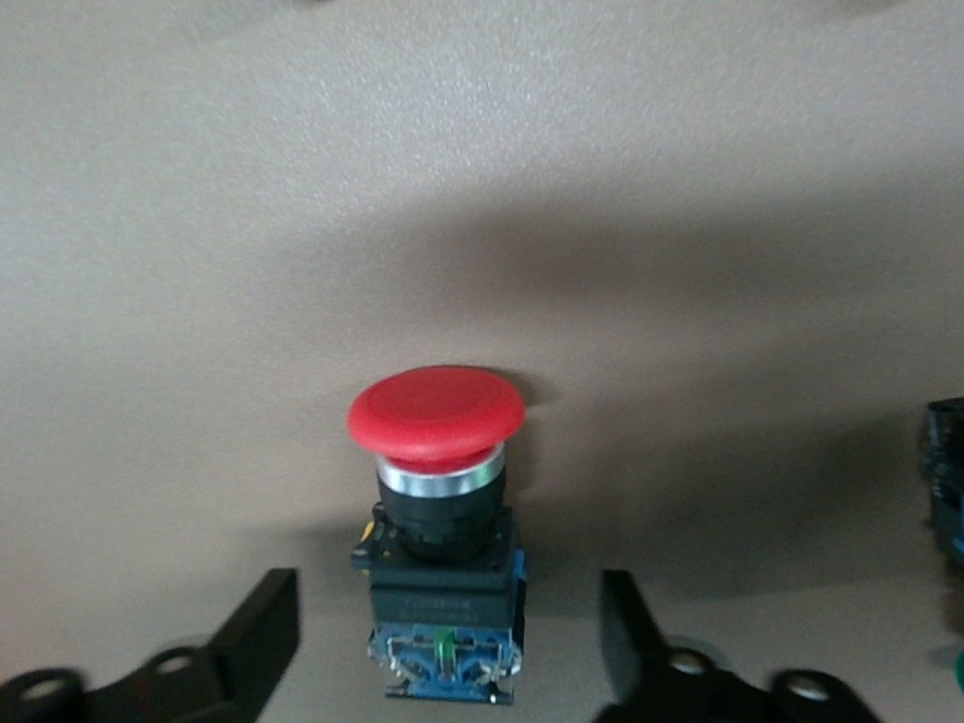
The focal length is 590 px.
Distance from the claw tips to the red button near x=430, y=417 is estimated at 6.5 cm.
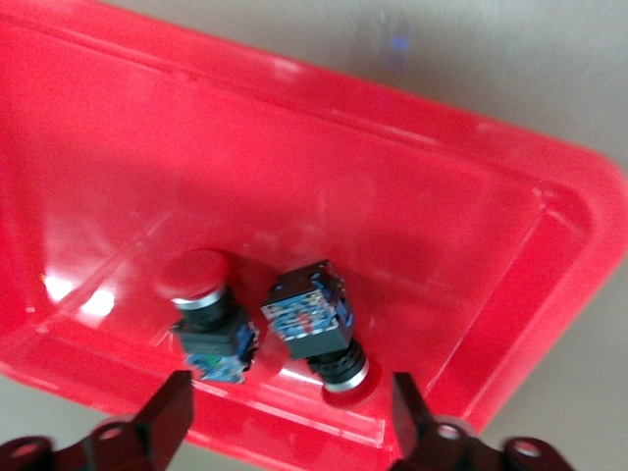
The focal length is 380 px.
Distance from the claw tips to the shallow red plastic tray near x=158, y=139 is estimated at 13.6 cm.
